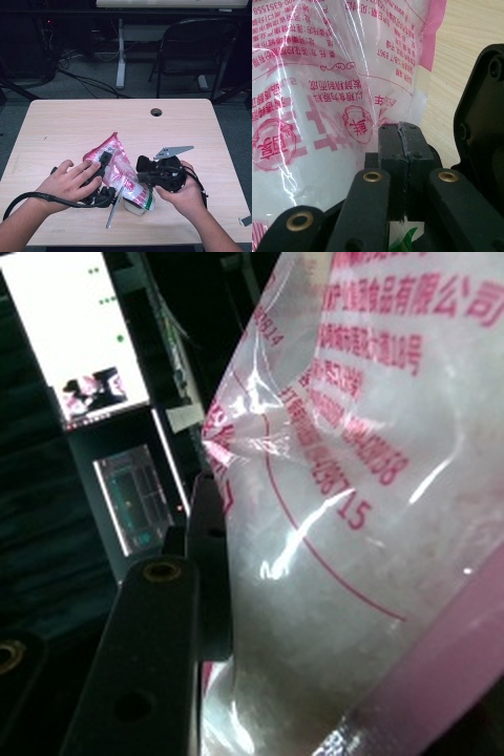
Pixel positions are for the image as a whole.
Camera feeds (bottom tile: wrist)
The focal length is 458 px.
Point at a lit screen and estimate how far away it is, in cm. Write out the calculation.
Location: (74, 341)
Edge pixels: (29, 345), (123, 314)
Span in pixels = √((123 - 29)² + (345 - 314)²) = 99 px
Actual span ≈ 35.3 cm
Distance = focal length × actual span / span in pixels = 458 × 35.3 / 99 = 163.3 cm
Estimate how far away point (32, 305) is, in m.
1.59
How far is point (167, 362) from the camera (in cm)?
174.4
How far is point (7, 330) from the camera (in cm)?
221.7
